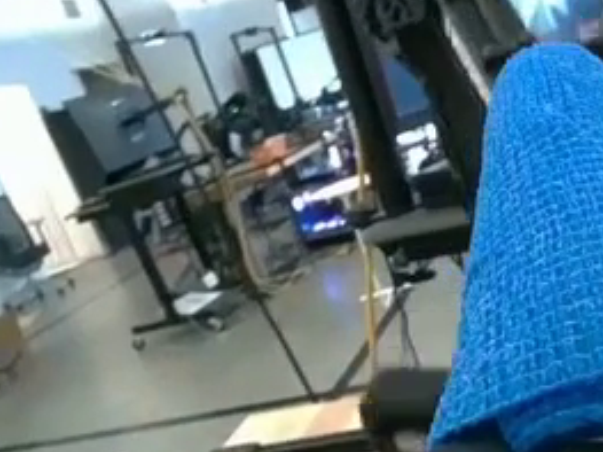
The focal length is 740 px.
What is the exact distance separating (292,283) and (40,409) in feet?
4.872

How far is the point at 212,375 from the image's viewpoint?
3.581 metres

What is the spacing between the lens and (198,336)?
4.265m

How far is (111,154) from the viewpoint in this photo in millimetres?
4165

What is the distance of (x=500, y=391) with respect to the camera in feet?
0.270

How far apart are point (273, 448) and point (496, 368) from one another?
733mm

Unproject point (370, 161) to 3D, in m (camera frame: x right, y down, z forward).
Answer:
(0.097, -0.087, 1.031)

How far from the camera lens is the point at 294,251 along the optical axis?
15.077 feet

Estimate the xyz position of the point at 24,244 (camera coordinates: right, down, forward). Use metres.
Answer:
(-1.709, 0.134, 5.153)

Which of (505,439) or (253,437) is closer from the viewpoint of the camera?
(505,439)

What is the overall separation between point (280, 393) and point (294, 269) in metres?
1.554

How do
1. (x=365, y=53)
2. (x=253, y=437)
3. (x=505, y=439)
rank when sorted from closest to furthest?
(x=505, y=439) → (x=253, y=437) → (x=365, y=53)

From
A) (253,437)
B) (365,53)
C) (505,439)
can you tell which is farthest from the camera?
(365,53)

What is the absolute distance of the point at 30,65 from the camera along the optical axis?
17.460 feet

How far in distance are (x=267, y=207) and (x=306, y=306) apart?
77.1 centimetres

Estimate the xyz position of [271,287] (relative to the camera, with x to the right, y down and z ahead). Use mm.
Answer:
(-160, 376, 4570)

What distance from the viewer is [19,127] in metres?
5.274

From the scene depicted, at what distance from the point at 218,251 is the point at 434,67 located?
3813mm

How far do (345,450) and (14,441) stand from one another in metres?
3.351

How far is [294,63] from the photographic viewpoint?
4.908m

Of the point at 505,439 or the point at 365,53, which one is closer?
the point at 505,439

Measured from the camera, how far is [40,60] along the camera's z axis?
5350mm
